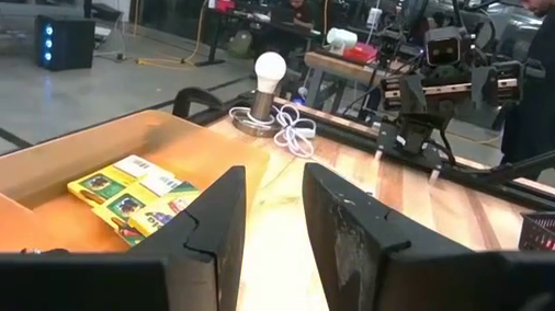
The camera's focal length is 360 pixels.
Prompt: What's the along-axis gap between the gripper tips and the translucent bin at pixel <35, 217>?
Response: About 12.3 cm along the axis.

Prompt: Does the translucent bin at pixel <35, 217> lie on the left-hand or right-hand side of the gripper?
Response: Going by the photo, left.

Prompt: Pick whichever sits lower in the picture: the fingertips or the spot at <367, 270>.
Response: The spot at <367, 270> is lower in the picture.

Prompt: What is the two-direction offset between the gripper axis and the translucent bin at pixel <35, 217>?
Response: It's 16.6 cm left and 10.3 cm down.

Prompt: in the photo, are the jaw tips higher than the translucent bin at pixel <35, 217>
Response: Yes.

